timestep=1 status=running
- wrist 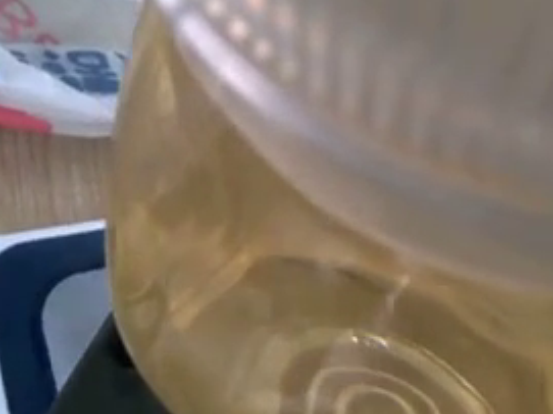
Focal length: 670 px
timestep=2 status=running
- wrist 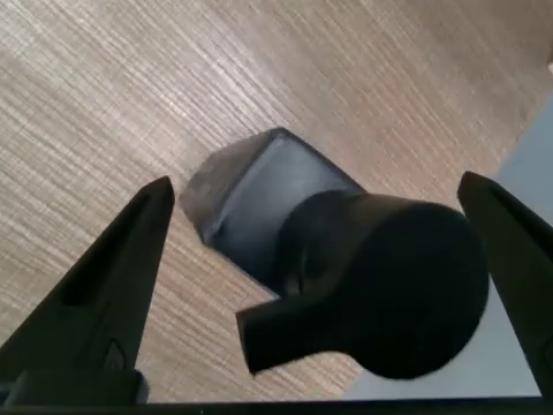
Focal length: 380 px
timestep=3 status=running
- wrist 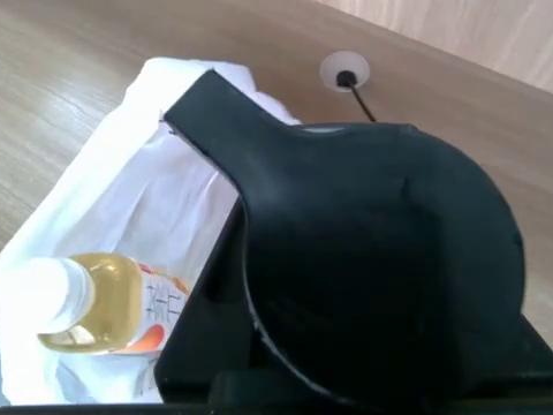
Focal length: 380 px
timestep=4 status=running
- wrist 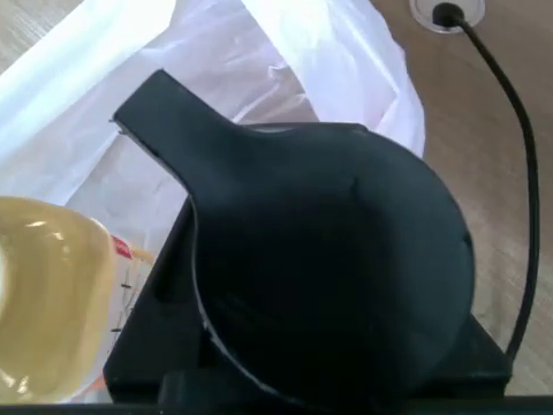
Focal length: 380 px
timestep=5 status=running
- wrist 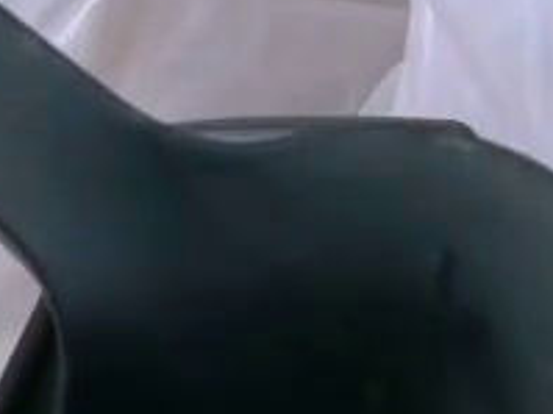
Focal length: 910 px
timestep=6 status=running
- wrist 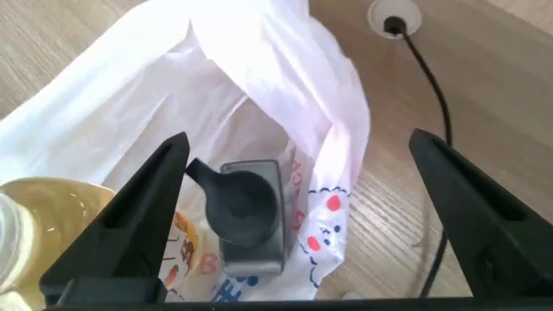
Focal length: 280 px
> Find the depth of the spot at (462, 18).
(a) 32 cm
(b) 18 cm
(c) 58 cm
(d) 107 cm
a
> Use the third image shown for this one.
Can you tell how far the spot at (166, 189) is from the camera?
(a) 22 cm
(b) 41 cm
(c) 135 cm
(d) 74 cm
b
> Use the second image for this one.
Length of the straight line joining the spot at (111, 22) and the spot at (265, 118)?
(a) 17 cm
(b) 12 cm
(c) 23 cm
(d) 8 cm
d
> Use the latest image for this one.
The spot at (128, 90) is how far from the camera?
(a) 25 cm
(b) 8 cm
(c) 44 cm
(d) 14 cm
a
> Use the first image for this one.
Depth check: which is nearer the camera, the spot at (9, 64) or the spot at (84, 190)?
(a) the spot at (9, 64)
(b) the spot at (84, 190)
a
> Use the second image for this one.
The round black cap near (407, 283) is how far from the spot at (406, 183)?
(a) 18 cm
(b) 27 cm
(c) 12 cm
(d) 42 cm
a
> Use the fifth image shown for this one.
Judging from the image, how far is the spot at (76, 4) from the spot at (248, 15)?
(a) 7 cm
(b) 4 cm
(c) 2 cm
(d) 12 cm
b
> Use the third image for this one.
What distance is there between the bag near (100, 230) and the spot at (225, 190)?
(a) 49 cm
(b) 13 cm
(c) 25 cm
b
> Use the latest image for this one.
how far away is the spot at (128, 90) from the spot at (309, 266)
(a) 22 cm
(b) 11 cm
a
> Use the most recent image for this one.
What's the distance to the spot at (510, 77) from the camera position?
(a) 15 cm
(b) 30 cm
b
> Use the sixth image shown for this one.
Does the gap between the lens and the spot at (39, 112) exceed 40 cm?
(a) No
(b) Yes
a
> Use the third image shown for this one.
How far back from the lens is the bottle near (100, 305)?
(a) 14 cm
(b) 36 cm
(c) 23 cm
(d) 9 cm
c
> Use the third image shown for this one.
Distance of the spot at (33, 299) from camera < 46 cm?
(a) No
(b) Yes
b
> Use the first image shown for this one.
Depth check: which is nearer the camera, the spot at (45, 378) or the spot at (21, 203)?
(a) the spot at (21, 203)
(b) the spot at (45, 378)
b
